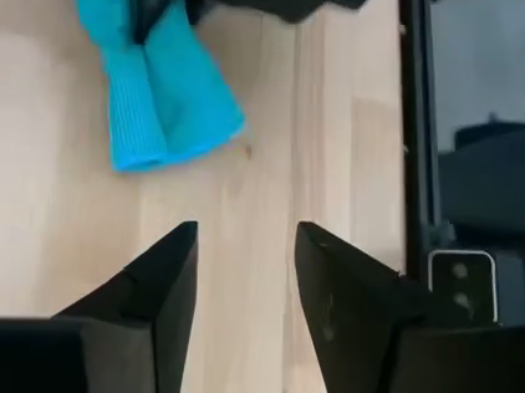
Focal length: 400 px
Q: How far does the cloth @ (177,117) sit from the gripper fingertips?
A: About 0.126 meters straight-line.
